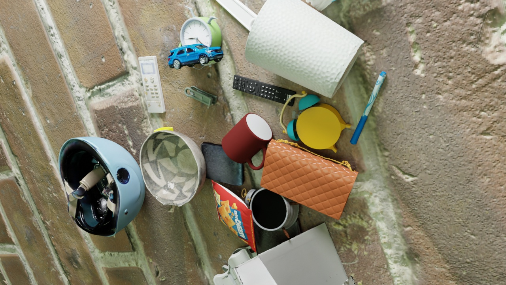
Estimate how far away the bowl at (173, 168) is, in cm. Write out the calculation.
Opposite edges: (171, 130), (172, 205)
Real span: about 17.3 cm
Apparent span = sqrt((172 - 171)^2 + (205 - 130)^2) = 75 px
Focal length: about 360 px
Distance = focal length * real span / apparent span = 360 * 17.3 / 75 = 83.0 cm
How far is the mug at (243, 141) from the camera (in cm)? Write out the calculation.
Opposite edges: (259, 115), (238, 163)
Real span: about 10.8 cm
Apparent span = sqrt((259 - 238)^2 + (163 - 115)^2) = 52 px
Distance = focal length * real span / apparent span = 360 * 10.8 / 52 = 74.8 cm
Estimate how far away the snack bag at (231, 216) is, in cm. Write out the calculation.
Opposite edges: (212, 180), (255, 252)
Real span: about 19.2 cm
Apparent span = sqrt((255 - 212)^2 + (252 - 180)^2) = 84 px
Distance = focal length * real span / apparent span = 360 * 19.2 / 84 = 82.3 cm
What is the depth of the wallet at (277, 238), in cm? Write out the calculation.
Opposite edges: (254, 236), (301, 231)
Real span: about 10.8 cm
Apparent span = sqrt((301 - 254)^2 + (236 - 231)^2) = 47 px
Distance = focal length * real span / apparent span = 360 * 10.8 / 47 = 82.7 cm
